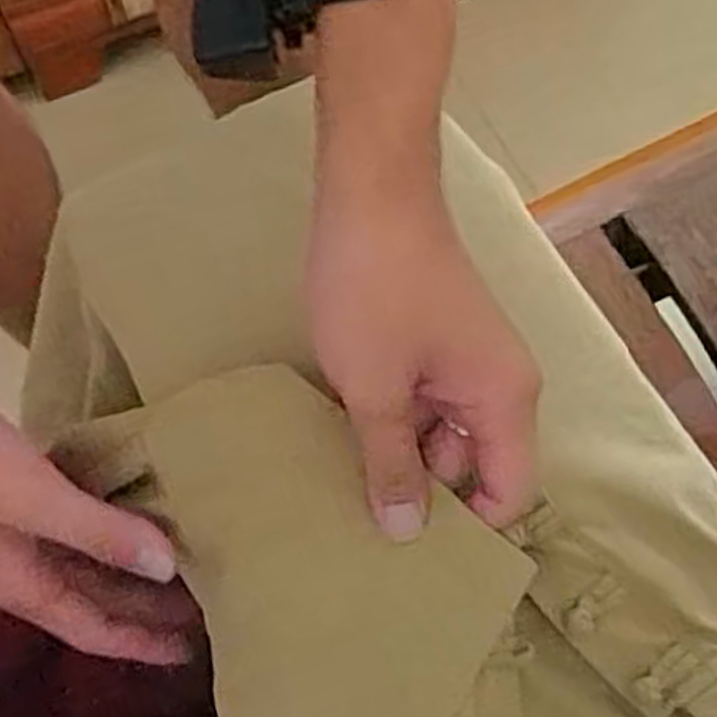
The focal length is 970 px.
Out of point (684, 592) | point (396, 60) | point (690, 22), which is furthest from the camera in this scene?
point (690, 22)

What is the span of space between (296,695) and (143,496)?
10.3 cm

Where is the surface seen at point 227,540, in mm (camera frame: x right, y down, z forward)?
(-54, 75, 394)

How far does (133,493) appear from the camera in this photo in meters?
0.399

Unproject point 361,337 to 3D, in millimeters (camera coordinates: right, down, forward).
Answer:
(1, -7, 341)

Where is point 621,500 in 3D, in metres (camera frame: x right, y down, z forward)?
(0.110, 0.060, 0.397)

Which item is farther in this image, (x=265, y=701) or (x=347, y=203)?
(x=265, y=701)

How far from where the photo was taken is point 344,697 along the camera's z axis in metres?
0.381

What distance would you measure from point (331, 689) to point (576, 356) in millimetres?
178

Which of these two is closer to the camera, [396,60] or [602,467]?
[396,60]

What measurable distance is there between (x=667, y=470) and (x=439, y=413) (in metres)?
0.103

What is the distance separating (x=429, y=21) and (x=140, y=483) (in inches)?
8.31

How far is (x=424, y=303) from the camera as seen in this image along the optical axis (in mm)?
332

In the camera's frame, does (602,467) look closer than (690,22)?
Yes

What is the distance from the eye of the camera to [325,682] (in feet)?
1.257

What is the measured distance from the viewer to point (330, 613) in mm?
388

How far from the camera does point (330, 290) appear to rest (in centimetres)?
34.8

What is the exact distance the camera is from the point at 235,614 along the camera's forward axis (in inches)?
15.56

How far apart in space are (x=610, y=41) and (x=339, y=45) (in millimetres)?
1726

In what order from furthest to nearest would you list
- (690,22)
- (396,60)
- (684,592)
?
1. (690,22)
2. (684,592)
3. (396,60)

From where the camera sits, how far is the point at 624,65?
1876 mm

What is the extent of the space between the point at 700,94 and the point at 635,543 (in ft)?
5.289

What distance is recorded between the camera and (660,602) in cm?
38.6
